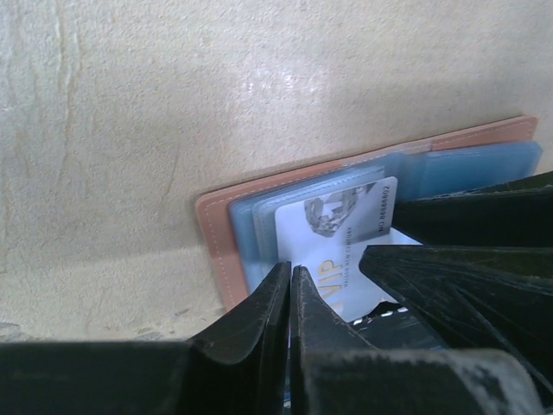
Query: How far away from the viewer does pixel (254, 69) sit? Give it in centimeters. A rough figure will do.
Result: 12 cm
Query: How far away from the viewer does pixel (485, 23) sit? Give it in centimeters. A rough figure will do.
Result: 13 cm
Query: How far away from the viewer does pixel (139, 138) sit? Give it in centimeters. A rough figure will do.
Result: 12 cm
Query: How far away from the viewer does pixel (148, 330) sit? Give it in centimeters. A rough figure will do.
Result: 18 cm
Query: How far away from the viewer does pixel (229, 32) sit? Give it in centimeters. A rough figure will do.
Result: 11 cm
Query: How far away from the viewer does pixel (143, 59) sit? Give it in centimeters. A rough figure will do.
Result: 11 cm
